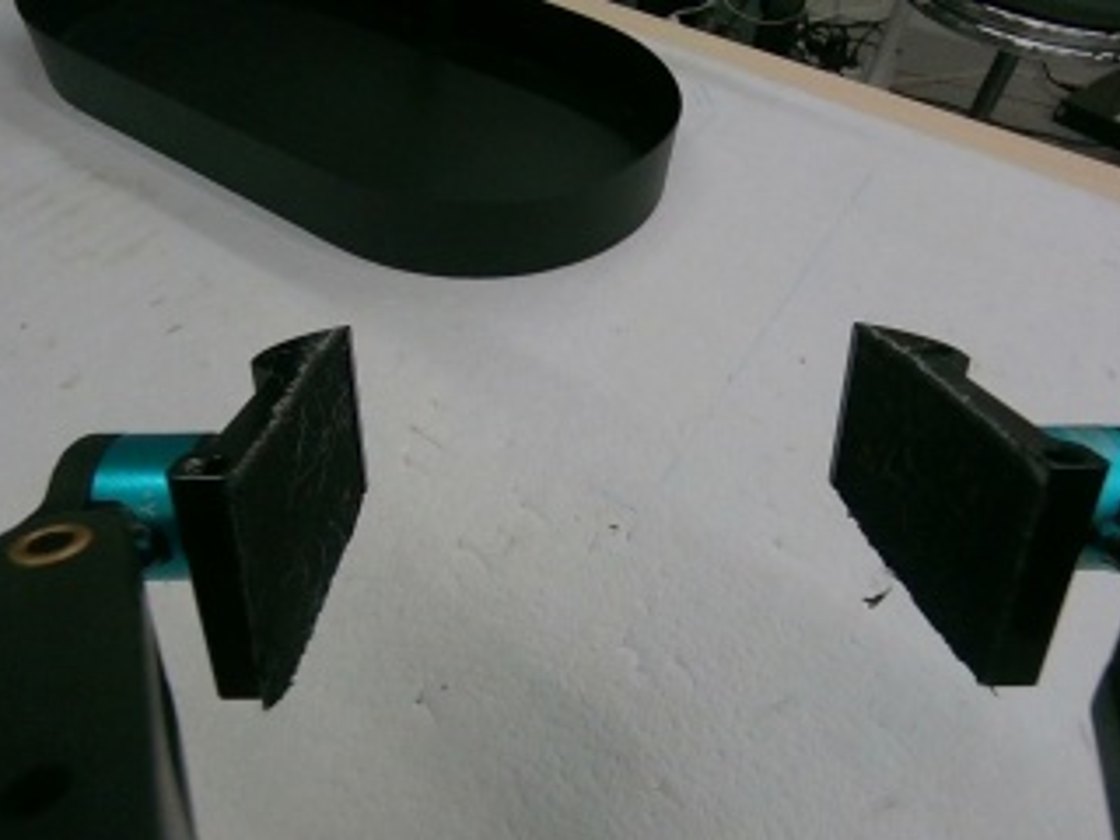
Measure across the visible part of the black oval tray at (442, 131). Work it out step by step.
Physical size ≈ 20.3 cm
Opposite edges: (138, 138), (670, 138)
Size in the image = 670 - 138 = 532 px
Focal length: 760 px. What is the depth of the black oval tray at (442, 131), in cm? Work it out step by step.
Distance from the camera = focal length * physical size / size in the image = 760 * 20.3 / 532 = 29.0 cm
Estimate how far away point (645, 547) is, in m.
0.189
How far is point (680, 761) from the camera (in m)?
0.156
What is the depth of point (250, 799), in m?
0.147
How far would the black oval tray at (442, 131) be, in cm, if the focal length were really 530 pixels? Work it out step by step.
Distance from the camera = focal length * physical size / size in the image = 530 * 20.3 / 532 = 20.2 cm
